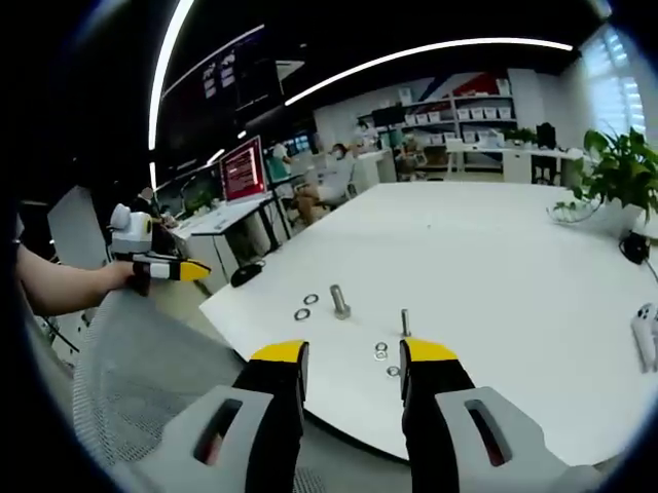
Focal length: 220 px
[request] How much depth separates pixel [463, 184] from pixel [421, 88]?
[1] 13.74 metres
[2] 6.45 metres
[3] 3.03 metres
[reply] [3] 3.03 metres
[request] Tell which is farther away: pixel [434, 203] or pixel [501, 380].
[1] pixel [501, 380]
[2] pixel [434, 203]
[reply] [2] pixel [434, 203]
[request] whether pixel [373, 305] is farther from the viewer than pixel [481, 354]
[1] No
[2] Yes
[reply] [2] Yes
[request] What's the depth of pixel [464, 363] in this frame?
[1] 0.11 metres
[2] 0.51 metres
[3] 0.24 metres
[4] 0.05 metres
[reply] [3] 0.24 metres
[request] In three-dimensional space, how far apart are pixel [464, 363] and pixel [421, 88]?
[1] 5.72 metres
[2] 12.51 metres
[reply] [1] 5.72 metres
[request] Can you measure pixel [373, 305] to pixel [463, 184]?
[1] 0.90 metres
[2] 0.44 metres
[3] 1.87 metres
[4] 0.21 metres
[reply] [1] 0.90 metres
